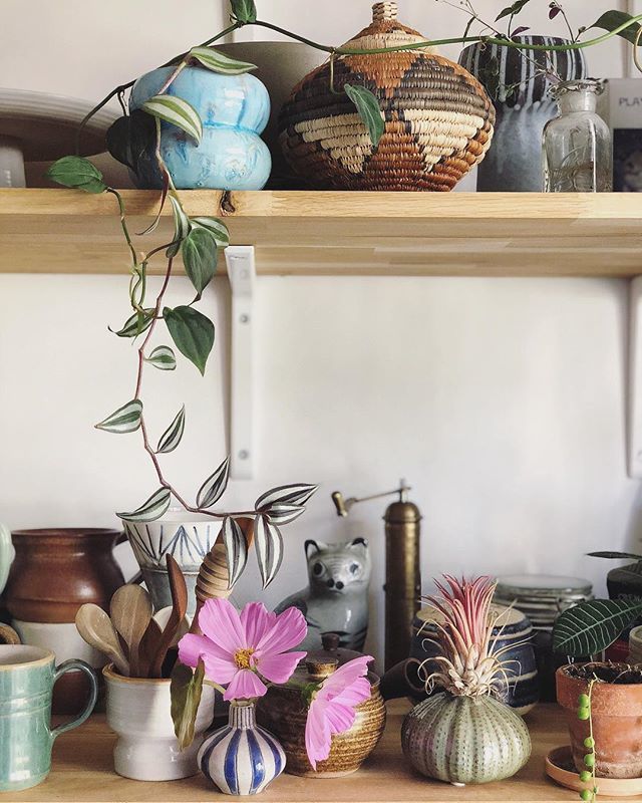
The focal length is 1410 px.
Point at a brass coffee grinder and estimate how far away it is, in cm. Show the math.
Location: (396, 566)
Opposite edges: (388, 492), (404, 658)
Apparent size = sqrt((404 - 388)^2 + (658 - 492)^2) = 167 px
Real size: about 14.6 cm
Depth = focal length * real size / apparent size = 1410 * 14.6 / 167 = 123.3 cm
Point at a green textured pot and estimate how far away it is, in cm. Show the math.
Location: (465, 739)
Opposite edges: (401, 733), (530, 746)
Apparent size = sqrt((530 - 401)^2 + (746 - 733)^2) = 130 px
Real size: about 9.1 cm
Depth = focal length * real size / apparent size = 1410 * 9.1 / 130 = 98.7 cm
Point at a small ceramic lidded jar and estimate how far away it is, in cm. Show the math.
Location: (296, 713)
Opposite edges: (273, 686), (365, 758)
Apparent size = sqrt((365 - 273)^2 + (758 - 686)^2) = 117 px
Real size: about 8.4 cm
Depth = focal length * real size / apparent size = 1410 * 8.4 / 117 = 101.2 cm
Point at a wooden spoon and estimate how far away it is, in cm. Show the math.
Location: (174, 616)
Opposite edges: (158, 677), (180, 567)
Apparent size = sqrt((180 - 158)^2 + (677 - 567)^2) = 112 px
Real size: about 8.1 cm
Depth = focal length * real size / apparent size = 1410 * 8.1 / 112 = 102.0 cm
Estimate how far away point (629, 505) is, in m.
1.297
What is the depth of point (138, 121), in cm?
101.1
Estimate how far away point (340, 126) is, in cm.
101.6
